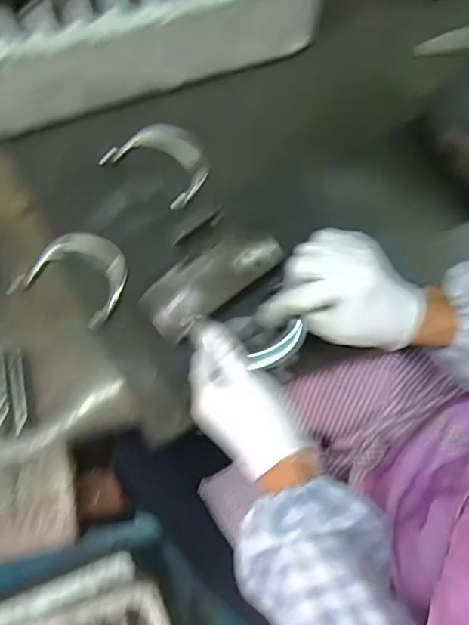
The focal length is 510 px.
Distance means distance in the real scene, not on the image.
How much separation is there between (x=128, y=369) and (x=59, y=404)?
7.3 cm

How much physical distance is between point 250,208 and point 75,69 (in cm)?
20.4

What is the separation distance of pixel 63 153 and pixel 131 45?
0.395 ft

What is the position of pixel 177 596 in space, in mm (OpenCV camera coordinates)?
(-131, 657, 1138)

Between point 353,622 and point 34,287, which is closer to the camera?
point 353,622

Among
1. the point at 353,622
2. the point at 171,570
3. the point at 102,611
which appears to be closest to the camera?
the point at 353,622

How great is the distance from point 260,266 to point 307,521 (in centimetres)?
21.7

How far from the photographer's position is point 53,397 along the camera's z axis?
47.5 cm

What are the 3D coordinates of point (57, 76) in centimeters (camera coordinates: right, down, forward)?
(-16.4, -21.6, 49.0)

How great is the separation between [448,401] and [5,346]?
41.5cm

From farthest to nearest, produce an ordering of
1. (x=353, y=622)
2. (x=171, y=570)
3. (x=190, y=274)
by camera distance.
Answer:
(x=171, y=570), (x=190, y=274), (x=353, y=622)

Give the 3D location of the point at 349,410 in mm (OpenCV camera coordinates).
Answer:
(115, 100, 515)

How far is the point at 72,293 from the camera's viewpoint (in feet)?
1.59

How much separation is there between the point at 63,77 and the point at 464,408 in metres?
0.47

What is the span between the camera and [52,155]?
0.52 m

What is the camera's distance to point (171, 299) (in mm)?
442

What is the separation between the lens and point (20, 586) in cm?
116.2

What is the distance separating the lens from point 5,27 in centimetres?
45.8

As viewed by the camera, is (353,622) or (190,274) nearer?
(353,622)

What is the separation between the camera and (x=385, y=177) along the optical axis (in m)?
0.54

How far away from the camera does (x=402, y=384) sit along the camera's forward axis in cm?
50.1

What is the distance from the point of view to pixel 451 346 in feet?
1.40

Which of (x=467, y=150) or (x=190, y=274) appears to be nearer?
(x=190, y=274)
